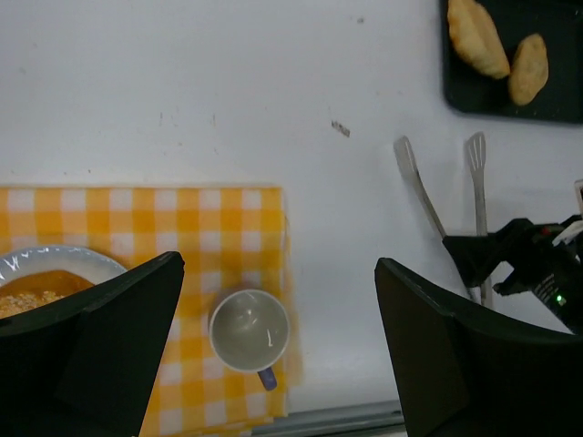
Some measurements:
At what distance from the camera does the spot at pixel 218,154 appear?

Roughly 0.45 m.

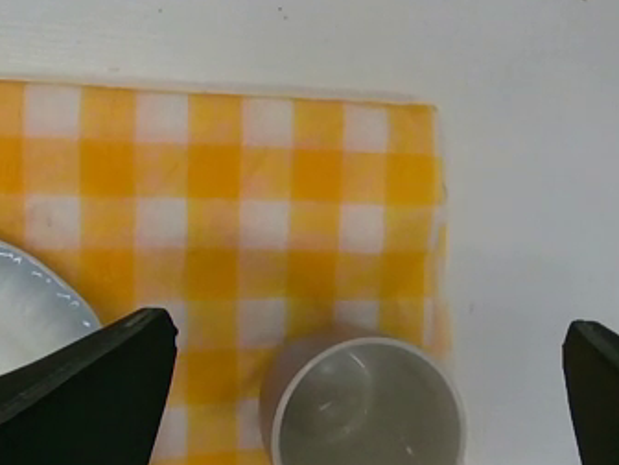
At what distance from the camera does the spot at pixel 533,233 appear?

Roughly 0.41 m.

